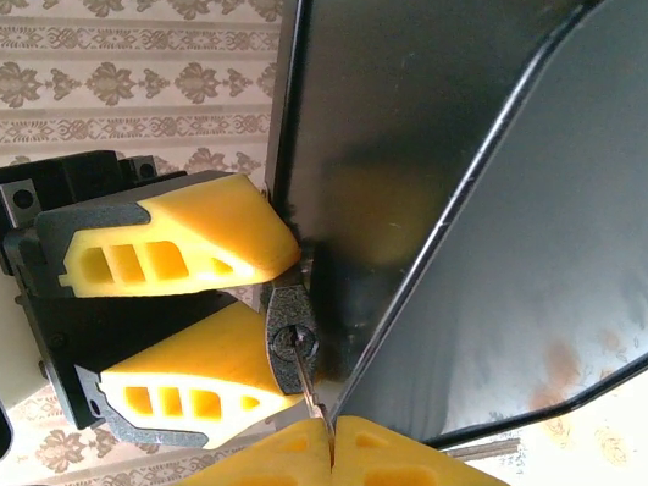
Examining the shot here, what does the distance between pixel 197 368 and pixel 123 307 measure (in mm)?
50

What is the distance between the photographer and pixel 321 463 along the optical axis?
0.233 feet

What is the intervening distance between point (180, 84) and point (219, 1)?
0.16 meters

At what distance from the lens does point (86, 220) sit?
0.13m

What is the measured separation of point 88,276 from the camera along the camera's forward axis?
5.25 inches

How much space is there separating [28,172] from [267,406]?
10.8cm

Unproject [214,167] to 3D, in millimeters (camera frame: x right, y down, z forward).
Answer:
(-185, -126, 807)

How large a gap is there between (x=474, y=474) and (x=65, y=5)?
896mm

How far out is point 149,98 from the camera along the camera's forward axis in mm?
780

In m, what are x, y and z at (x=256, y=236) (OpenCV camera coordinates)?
(-0.017, -0.002, 0.124)

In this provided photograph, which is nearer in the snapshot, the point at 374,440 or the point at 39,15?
the point at 374,440

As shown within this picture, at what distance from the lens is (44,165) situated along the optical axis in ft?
0.51

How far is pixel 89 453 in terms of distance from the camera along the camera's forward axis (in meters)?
0.73

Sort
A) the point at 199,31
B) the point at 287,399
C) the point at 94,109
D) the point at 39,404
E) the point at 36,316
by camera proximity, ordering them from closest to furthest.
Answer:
the point at 287,399 < the point at 36,316 < the point at 39,404 < the point at 94,109 < the point at 199,31

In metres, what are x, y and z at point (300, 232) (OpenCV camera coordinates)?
(-0.007, -0.003, 0.140)

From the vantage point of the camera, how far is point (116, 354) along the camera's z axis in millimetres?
156

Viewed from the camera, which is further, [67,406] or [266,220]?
[67,406]

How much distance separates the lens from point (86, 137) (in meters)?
0.75

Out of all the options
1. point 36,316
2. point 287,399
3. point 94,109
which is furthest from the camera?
point 94,109

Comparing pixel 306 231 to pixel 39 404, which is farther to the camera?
pixel 39 404

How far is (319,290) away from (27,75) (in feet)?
2.60

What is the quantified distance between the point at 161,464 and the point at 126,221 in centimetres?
76.4

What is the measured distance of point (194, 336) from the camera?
157mm
